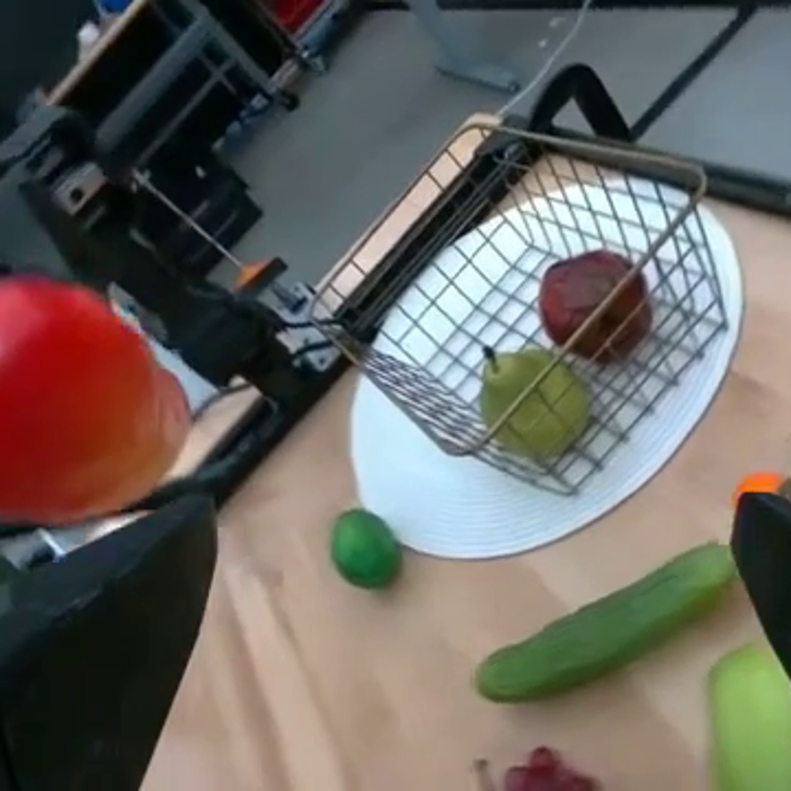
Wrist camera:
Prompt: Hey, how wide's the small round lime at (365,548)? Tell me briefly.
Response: 6.6 cm, roughly.

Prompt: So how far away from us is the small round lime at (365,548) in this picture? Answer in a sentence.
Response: The small round lime at (365,548) sits about 53.8 cm away.

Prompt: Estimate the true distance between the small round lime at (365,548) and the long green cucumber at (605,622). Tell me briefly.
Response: Close to 20.2 cm.

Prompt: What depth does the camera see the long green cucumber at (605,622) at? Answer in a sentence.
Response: The long green cucumber at (605,622) sits about 39.3 cm away.

